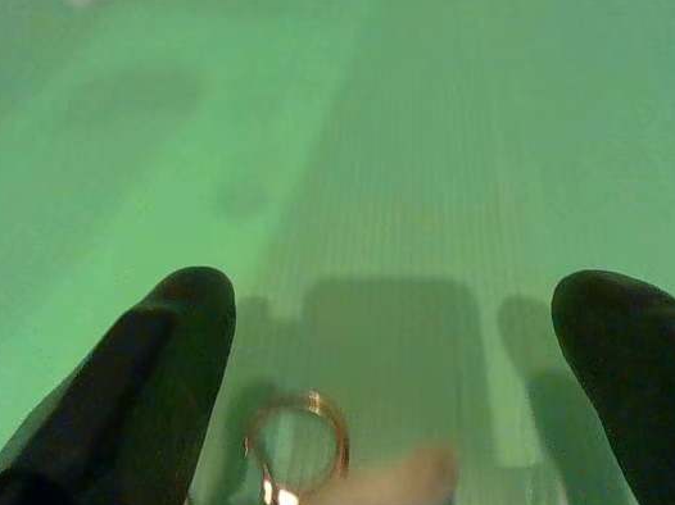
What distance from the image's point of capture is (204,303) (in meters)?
0.087

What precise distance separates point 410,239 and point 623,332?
0.081 meters

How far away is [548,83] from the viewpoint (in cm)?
18.6

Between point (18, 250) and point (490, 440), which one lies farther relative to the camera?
point (18, 250)

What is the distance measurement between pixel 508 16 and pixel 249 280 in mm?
155

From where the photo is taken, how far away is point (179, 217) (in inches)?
6.74

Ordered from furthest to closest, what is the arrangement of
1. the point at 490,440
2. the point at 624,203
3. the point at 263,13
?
the point at 263,13, the point at 624,203, the point at 490,440

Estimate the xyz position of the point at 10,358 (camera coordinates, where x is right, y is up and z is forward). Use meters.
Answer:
(-0.090, -0.029, 0.150)

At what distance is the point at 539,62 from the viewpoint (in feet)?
0.633

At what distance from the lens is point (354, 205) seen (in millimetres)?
165

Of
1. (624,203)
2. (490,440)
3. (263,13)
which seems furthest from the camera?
(263,13)

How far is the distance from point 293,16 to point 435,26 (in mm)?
63

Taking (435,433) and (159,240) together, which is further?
(159,240)

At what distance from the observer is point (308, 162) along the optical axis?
7.00 inches

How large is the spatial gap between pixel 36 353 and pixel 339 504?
0.094 m

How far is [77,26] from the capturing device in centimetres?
24.8

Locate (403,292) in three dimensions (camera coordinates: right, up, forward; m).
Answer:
(0.018, -0.011, 0.145)

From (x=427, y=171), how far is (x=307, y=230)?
0.144 feet

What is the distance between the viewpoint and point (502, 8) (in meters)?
0.216

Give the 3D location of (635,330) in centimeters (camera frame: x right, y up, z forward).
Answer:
(4.5, -1.2, 7.6)

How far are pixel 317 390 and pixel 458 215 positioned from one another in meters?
0.067

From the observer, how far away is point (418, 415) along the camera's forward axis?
12.4 cm

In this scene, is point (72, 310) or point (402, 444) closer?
point (402, 444)
